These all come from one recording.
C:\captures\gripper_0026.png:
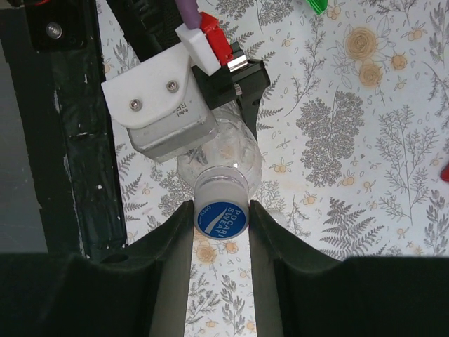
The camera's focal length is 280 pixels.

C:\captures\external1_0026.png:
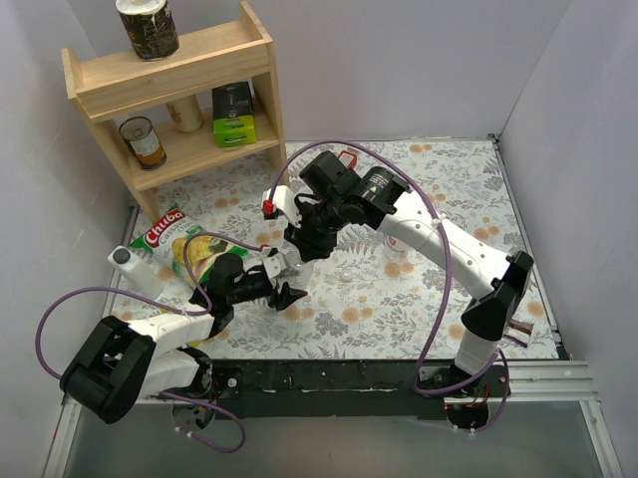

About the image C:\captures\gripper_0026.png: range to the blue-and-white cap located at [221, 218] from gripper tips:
1.2 centimeters
